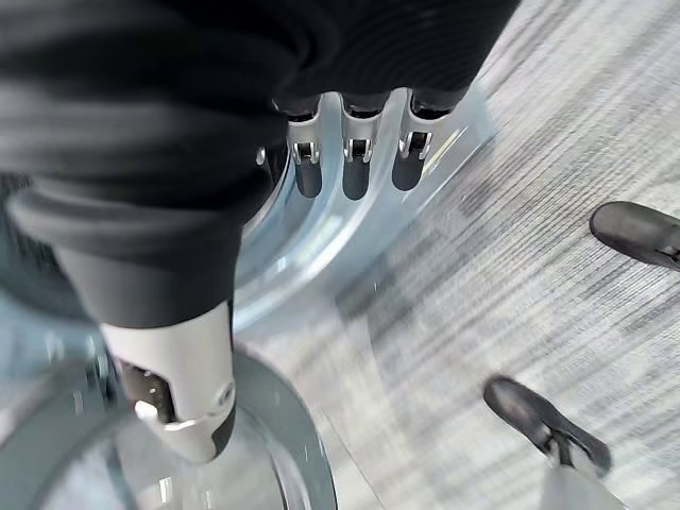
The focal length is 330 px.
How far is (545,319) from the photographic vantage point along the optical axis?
0.534 meters

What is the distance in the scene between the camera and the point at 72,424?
24.0cm

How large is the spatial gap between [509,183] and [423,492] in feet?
1.930

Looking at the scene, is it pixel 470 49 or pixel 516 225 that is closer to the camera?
pixel 470 49

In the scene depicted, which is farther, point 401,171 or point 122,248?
point 401,171

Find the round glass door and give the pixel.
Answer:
(307, 267)

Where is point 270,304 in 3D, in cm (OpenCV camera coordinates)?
(-7.7, 4.8, 48.2)

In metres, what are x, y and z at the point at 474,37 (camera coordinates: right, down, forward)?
(0.031, -0.049, 0.070)

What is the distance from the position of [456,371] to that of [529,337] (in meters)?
0.134

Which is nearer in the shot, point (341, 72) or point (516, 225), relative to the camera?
point (341, 72)

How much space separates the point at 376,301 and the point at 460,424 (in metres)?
0.266

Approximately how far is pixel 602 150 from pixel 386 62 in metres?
0.591

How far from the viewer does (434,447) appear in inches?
24.88

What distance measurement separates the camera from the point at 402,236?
0.648m

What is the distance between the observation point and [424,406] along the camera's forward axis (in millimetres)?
638

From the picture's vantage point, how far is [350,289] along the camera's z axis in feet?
2.353

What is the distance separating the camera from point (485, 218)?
56.9 cm

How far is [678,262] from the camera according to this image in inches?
16.86
